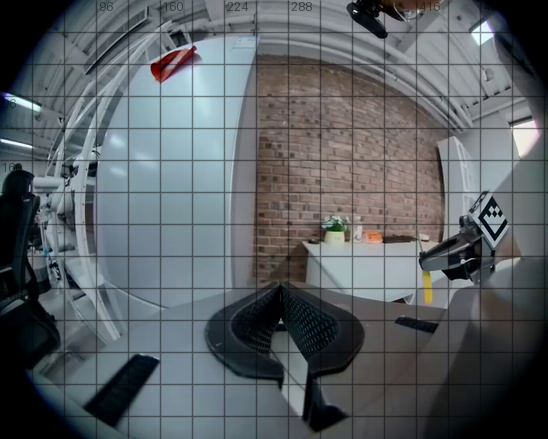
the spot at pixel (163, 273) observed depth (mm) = 218
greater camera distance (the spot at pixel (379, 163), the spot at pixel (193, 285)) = spot at pixel (379, 163)
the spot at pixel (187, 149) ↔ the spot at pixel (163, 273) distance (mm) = 270
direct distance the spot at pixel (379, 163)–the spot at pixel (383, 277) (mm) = 959
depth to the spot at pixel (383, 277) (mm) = 323
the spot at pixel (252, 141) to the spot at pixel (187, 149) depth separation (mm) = 232
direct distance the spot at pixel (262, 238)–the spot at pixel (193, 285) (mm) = 622
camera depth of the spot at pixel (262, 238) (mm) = 842
